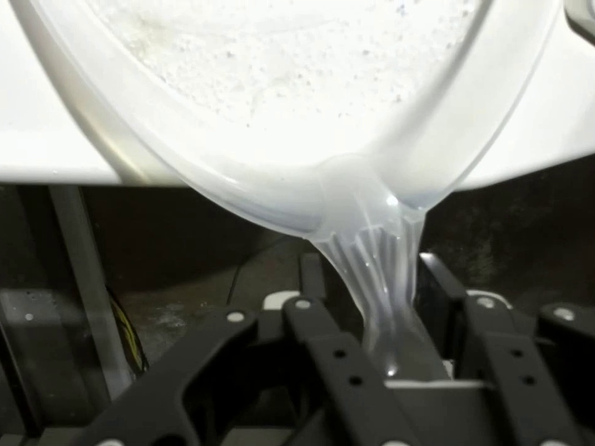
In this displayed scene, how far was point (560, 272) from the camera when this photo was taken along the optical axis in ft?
4.593

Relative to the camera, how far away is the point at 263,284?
1.337m

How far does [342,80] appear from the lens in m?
0.203

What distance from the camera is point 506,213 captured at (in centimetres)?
129.2

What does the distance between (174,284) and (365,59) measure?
1.208 meters

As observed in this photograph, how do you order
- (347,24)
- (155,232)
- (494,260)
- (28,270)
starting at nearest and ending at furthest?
(347,24) < (28,270) < (155,232) < (494,260)

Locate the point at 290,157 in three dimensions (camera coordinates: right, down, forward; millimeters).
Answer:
(-3, -31, 212)

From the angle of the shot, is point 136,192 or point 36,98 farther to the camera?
point 136,192

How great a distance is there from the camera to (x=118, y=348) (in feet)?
4.539

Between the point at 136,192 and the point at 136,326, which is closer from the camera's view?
the point at 136,192

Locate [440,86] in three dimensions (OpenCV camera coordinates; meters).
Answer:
(0.066, -0.063, 0.211)

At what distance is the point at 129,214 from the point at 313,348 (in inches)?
46.89

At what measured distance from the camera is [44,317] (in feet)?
3.845

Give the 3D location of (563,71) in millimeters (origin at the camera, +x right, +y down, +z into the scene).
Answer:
(140, -80, 243)

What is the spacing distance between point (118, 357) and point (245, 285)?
0.469 meters

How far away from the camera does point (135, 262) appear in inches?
50.01

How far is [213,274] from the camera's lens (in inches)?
51.54

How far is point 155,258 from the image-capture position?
127.1 centimetres

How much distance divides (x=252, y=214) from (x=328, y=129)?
56mm

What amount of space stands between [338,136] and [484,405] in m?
0.147

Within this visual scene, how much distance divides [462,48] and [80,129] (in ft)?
0.570

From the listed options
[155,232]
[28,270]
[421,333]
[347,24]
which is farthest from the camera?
[155,232]
